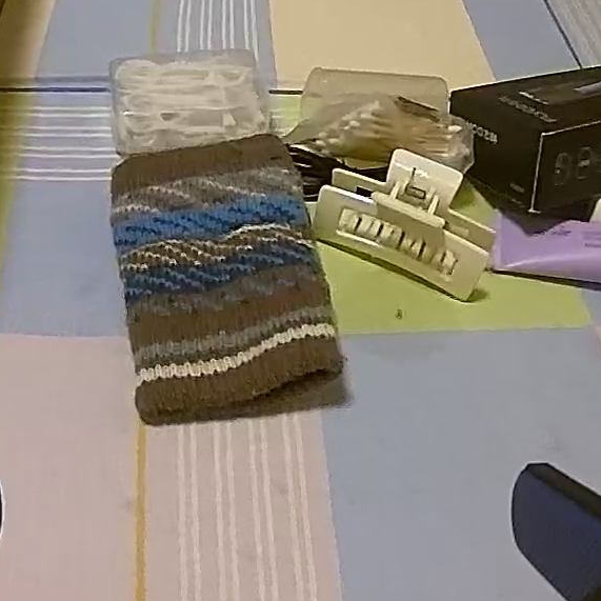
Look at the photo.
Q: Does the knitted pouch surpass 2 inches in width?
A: Yes.
